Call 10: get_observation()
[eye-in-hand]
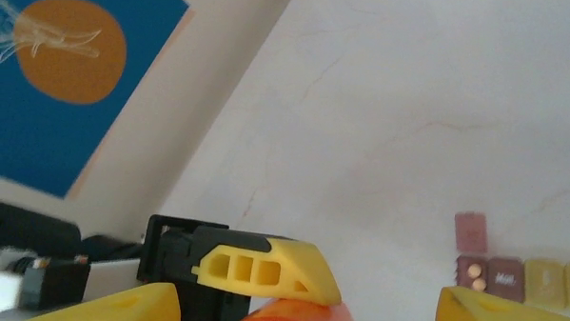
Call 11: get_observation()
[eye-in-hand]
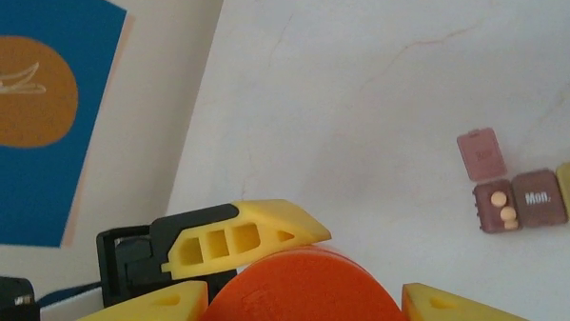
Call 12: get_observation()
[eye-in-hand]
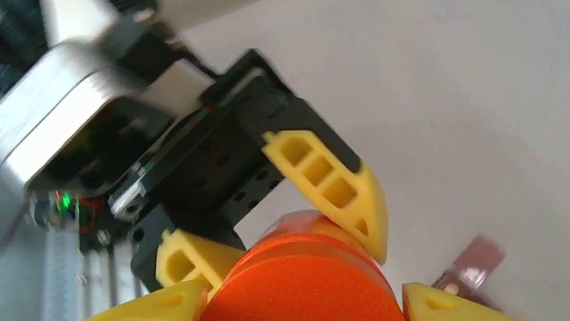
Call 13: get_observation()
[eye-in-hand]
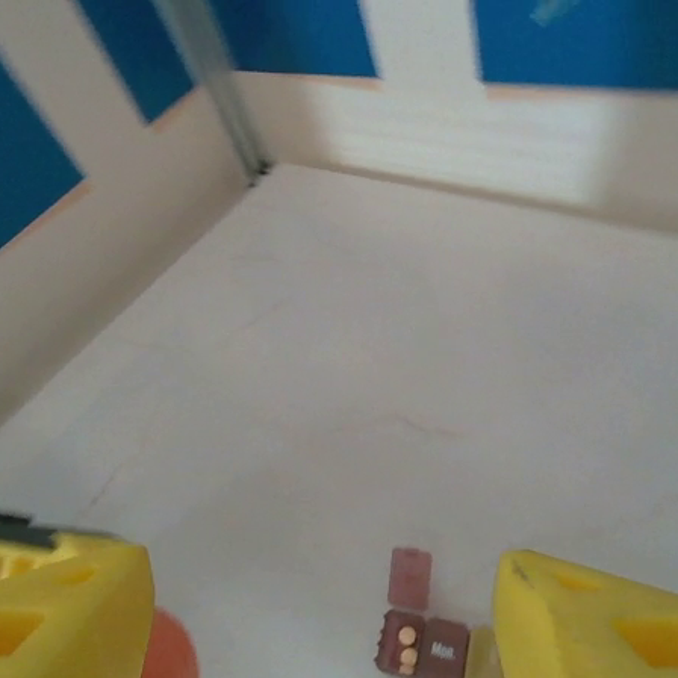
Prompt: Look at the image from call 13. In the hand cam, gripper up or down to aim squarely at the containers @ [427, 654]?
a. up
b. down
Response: b.

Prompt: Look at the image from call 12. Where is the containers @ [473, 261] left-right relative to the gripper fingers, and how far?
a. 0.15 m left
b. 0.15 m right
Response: b.

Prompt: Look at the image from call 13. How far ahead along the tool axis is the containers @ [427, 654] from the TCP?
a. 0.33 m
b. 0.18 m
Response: b.

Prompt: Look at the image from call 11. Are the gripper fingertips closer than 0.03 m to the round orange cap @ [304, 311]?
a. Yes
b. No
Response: a.

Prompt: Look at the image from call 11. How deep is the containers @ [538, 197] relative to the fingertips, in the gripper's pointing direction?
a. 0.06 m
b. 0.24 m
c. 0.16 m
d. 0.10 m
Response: c.

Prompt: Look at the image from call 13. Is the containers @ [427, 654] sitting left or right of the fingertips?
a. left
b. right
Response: b.

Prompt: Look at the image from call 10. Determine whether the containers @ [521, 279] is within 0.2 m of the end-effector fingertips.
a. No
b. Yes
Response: a.

